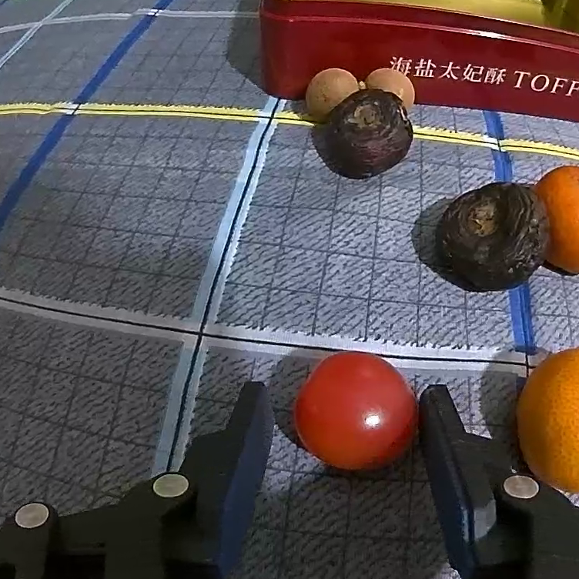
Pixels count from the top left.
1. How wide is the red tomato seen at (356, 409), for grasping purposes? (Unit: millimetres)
Approximately 30 mm.
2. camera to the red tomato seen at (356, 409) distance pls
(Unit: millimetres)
Its depth is about 107 mm.
